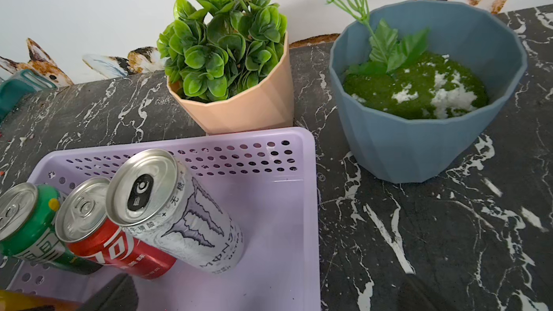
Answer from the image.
Operator: How far is the fingertip position from the green can at (18, 227)?
Robot: 10.6 inches.
Operator: Tell me whether the jaws would still fall short of the slim silver can at (161, 204) once pushed 1 inch along their axis. (Y/N)
Robot: Y.
Operator: Which way is the slim silver can at (161, 204) from the gripper, left or right?
Robot: Left.
